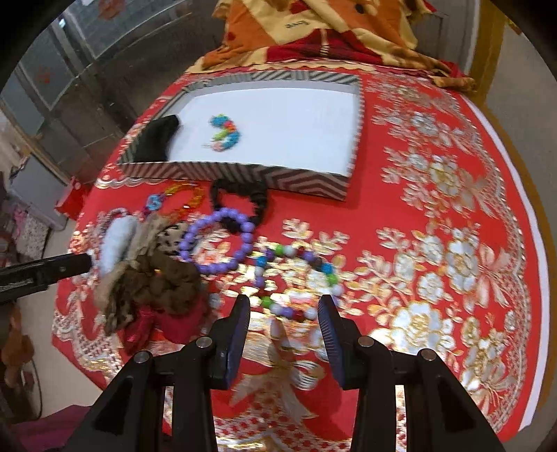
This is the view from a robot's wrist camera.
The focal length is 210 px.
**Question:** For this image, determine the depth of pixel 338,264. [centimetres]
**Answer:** 17.2 cm

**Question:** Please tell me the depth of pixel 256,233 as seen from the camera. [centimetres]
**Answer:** 19.4 cm

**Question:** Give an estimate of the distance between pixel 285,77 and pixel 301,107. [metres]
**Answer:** 0.080 m

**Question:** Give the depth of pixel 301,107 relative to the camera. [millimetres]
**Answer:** 258 mm

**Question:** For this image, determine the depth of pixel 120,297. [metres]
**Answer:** 0.153 m

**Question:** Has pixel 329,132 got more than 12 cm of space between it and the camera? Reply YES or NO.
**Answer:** YES

